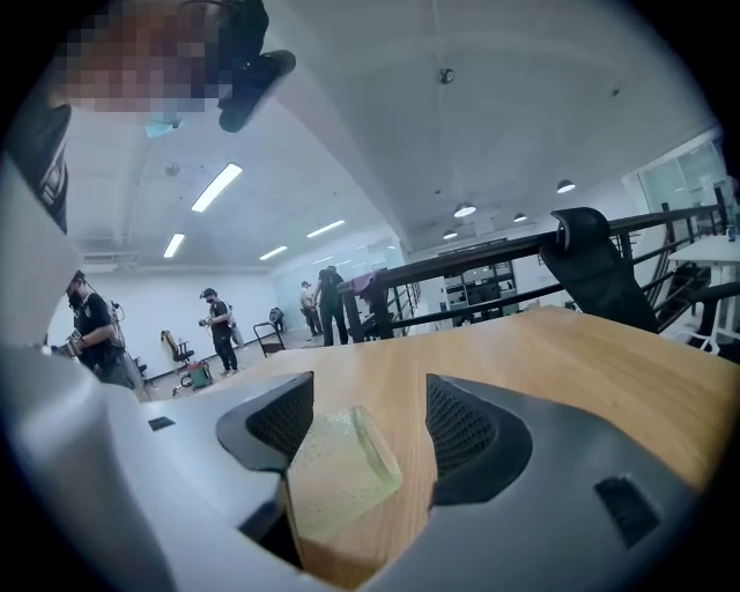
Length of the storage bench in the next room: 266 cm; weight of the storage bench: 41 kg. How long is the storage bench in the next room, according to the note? 266 cm
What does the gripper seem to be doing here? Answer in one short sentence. It seems to be reaching for a translucent pale green object on the wooden table.
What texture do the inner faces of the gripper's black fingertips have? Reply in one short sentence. They have a grid-like, bumpy texture.
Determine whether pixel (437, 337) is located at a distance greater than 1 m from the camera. No.
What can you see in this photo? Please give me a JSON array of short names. ["gripper jaws", "wooden tabletop", "translucent pale green object", "dark railing", "people", "office chair", "ceiling lights", "white wall"]
